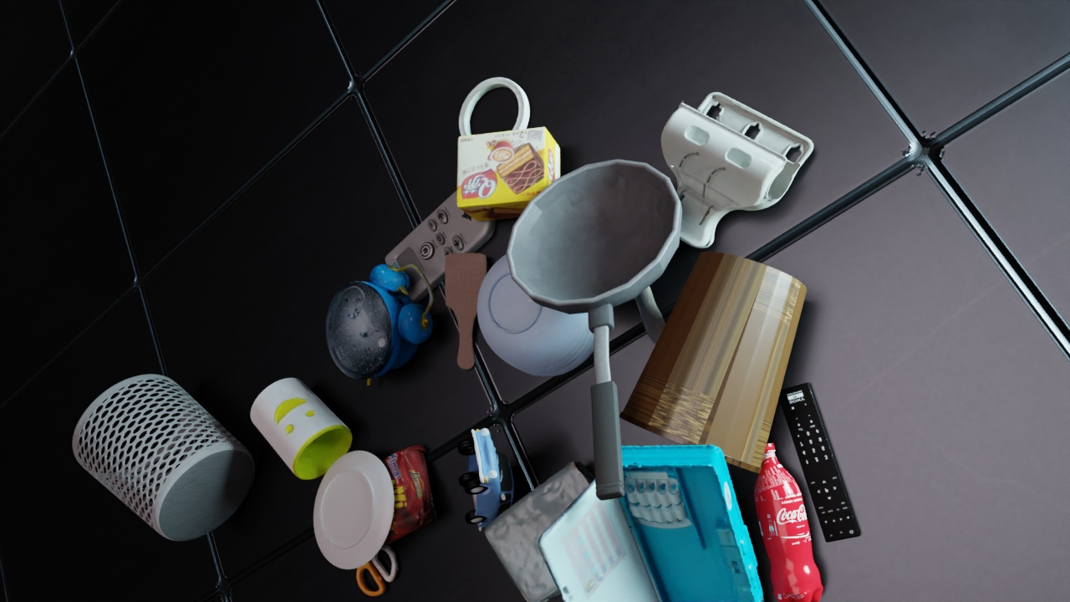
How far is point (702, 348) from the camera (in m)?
0.629
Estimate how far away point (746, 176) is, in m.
0.691
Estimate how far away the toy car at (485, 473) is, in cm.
79.5
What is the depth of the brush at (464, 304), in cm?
89.8
